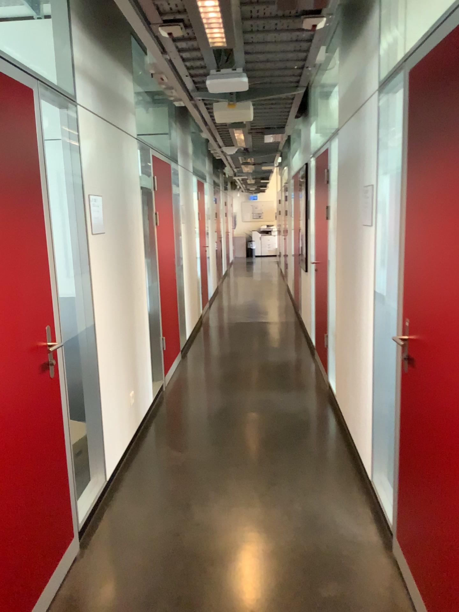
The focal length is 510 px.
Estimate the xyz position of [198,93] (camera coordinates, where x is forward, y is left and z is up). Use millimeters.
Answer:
(3078, 182, 1250)

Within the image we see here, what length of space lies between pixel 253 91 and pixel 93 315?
1613 mm

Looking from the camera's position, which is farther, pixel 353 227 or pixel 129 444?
pixel 129 444

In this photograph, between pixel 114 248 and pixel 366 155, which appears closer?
pixel 366 155

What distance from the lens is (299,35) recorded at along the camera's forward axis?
2260mm

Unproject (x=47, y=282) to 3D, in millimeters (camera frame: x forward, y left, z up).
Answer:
(2102, 748, 71)

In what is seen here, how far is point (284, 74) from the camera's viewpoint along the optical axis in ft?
8.94

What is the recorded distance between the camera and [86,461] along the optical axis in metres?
2.85

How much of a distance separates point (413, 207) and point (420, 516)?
3.72 ft

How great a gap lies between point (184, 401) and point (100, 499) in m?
1.53

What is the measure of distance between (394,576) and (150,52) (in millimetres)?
2591

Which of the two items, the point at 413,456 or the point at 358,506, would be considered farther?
the point at 358,506

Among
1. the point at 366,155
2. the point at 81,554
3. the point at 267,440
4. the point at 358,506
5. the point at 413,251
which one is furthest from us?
the point at 267,440

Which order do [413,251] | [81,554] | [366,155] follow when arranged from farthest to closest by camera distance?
1. [366,155]
2. [81,554]
3. [413,251]

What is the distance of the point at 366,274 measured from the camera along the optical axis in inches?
119

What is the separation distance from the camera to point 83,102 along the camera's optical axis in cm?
270

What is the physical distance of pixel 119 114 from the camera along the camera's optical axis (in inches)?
134

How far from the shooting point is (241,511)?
8.84 feet

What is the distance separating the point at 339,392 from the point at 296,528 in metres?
1.40

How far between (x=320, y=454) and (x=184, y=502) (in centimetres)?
98

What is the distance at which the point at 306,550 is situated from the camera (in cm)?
238

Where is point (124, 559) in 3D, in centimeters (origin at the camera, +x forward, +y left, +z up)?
(235, 48, -120)

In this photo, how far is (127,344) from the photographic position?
11.4ft
